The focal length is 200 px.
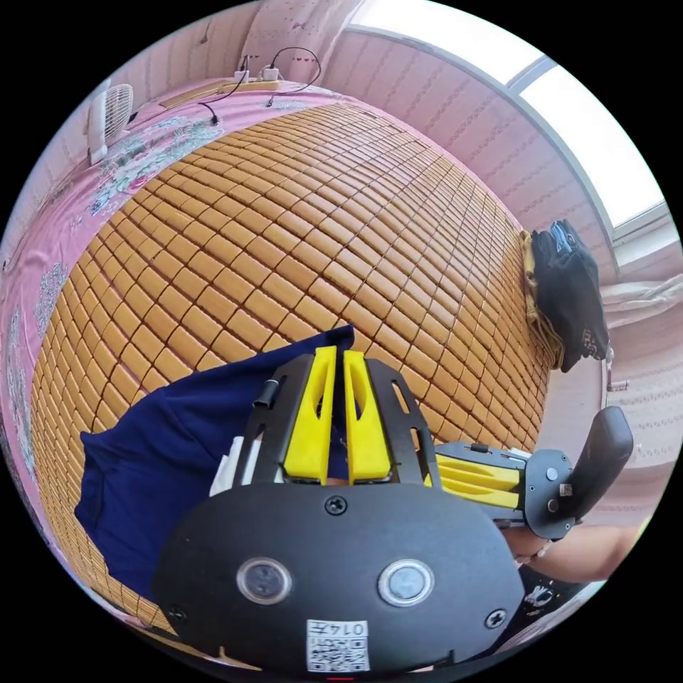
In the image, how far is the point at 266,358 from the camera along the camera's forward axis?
0.194 meters
